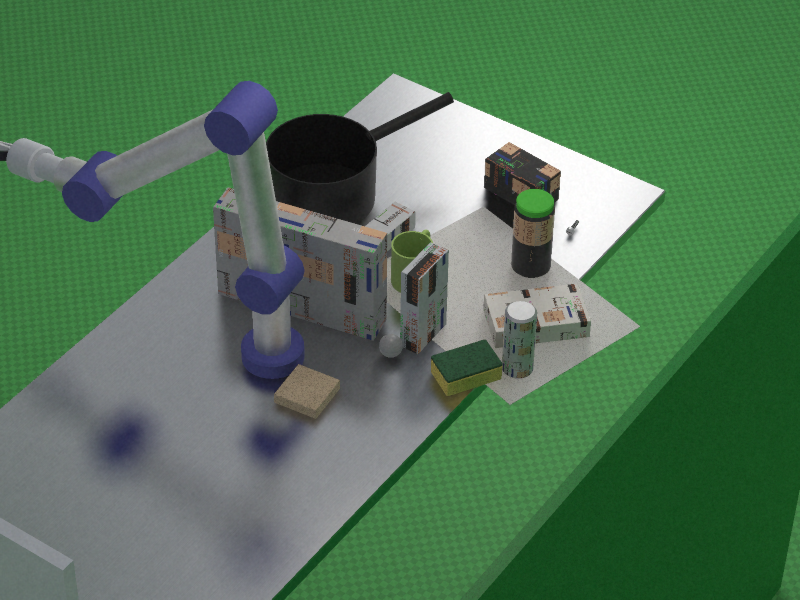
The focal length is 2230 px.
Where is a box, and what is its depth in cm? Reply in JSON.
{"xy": [519, 173], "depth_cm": 399.5}
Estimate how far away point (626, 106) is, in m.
5.699
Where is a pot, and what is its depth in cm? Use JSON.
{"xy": [333, 161], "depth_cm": 410.8}
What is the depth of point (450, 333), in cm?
378.7
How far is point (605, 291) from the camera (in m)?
5.183
